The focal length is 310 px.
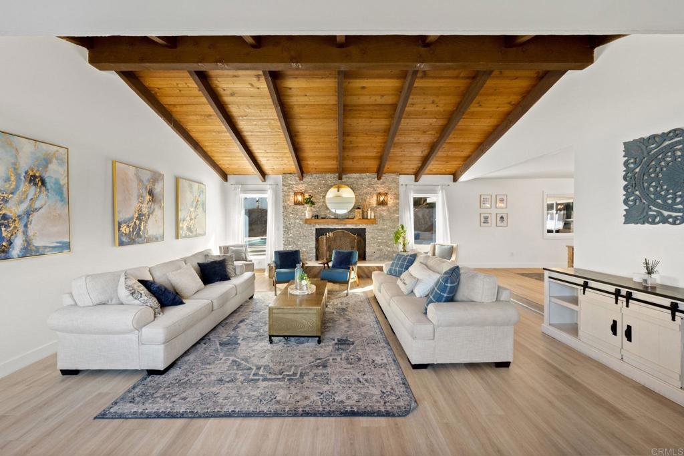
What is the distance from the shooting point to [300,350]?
131 inches

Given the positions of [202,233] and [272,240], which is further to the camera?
[272,240]

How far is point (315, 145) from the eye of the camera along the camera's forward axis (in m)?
6.81

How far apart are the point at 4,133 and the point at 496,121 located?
6774 millimetres

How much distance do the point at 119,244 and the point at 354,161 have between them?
16.9 ft

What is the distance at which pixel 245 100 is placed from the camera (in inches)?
203

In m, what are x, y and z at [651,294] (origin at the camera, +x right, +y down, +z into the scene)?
(2.59, 0.55, 2.58)

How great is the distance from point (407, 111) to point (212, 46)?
325 cm

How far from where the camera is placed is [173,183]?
586 cm

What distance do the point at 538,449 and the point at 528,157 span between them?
4308mm

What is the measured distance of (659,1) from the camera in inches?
60.9

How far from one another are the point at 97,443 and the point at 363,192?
7.31 m

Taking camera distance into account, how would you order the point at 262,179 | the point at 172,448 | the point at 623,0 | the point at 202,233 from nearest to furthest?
the point at 623,0, the point at 172,448, the point at 202,233, the point at 262,179

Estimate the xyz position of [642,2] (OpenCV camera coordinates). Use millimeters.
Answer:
(1508, -1134, 1546)

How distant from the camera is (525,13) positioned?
1.63 meters

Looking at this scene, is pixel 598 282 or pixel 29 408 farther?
pixel 598 282

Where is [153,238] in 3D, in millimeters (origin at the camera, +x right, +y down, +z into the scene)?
(-3171, 180, 5191)

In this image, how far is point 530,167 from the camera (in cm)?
584

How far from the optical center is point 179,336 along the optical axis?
10.0 ft

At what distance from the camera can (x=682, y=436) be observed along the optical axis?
2.04 m

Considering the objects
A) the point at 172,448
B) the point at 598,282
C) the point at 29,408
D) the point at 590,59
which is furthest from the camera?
the point at 590,59

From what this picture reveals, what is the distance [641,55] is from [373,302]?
14.5ft

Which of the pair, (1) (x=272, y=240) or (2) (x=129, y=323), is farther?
(1) (x=272, y=240)
